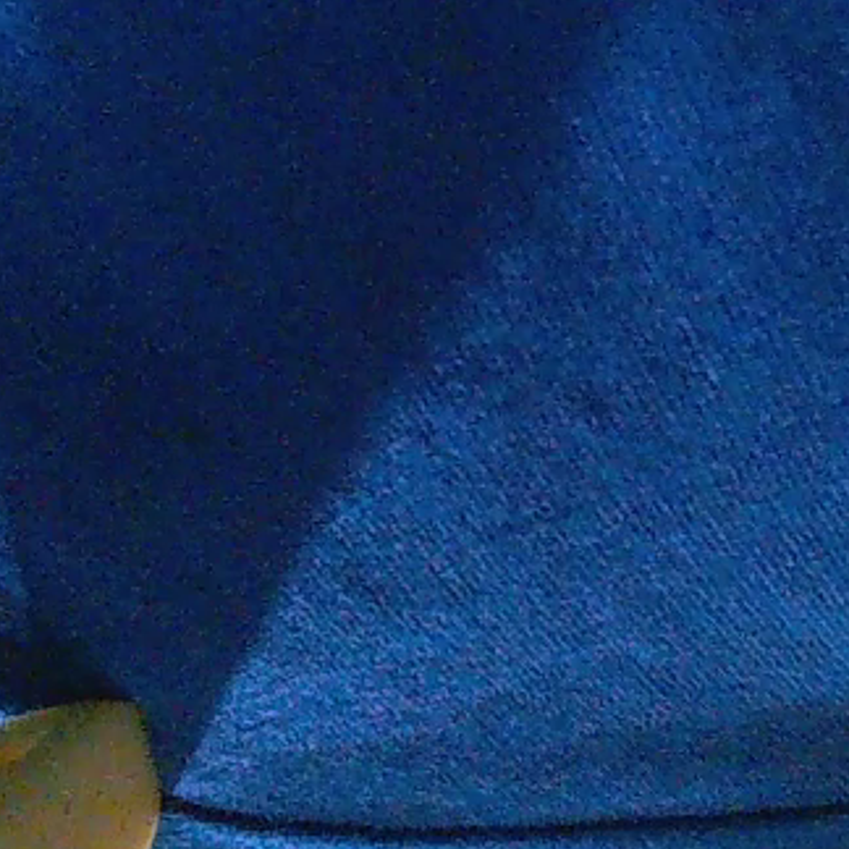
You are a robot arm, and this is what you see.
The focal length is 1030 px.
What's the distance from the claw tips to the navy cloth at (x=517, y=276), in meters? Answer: 0.05 meters
